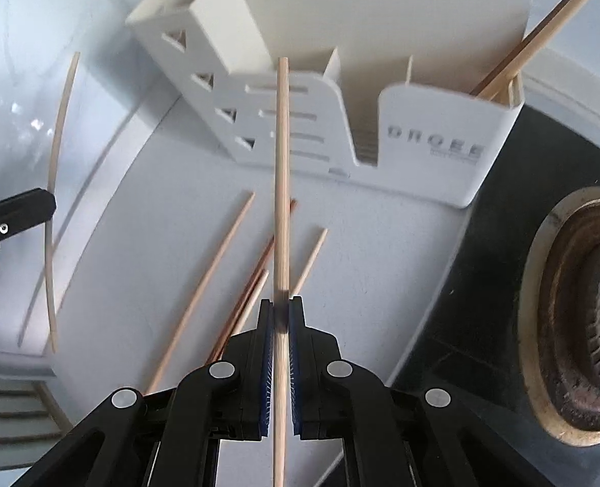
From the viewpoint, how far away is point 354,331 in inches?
8.34

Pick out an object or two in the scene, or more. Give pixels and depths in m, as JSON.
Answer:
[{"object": "light tan wooden chopstick", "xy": [282, 168], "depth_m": 0.119}]

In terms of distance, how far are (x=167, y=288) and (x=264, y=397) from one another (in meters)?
0.189

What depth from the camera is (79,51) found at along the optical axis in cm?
18.4

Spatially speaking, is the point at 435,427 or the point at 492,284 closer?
the point at 435,427

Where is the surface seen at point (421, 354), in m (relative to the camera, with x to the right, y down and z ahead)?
(0.086, 0.078, 0.196)

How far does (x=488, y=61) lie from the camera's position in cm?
13.0

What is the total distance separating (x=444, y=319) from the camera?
19.9 cm

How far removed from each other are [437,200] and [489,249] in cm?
5.5

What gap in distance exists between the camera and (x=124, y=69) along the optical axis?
234 millimetres

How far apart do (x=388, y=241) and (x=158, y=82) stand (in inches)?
10.95

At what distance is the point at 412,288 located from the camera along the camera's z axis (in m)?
0.210

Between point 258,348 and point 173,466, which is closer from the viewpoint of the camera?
point 173,466

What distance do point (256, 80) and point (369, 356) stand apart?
7.53 inches

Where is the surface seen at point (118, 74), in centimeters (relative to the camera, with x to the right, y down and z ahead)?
(-17.5, -16.4, 23.0)

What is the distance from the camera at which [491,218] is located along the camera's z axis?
20.6cm

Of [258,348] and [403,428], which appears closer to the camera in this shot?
[403,428]

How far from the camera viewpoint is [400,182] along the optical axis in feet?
0.683
